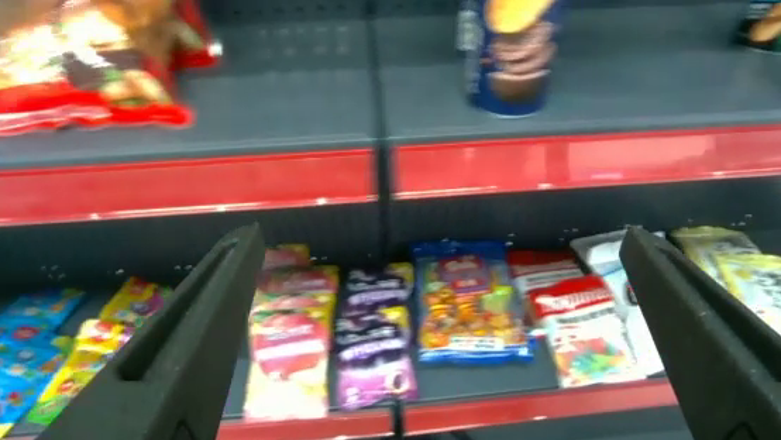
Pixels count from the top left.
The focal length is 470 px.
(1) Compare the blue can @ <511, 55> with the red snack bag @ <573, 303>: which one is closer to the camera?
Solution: blue can
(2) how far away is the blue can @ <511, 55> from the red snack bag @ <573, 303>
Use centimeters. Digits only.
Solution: 47.7
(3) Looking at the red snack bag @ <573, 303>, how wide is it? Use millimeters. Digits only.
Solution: 118
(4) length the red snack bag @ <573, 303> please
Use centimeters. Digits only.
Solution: 16.9
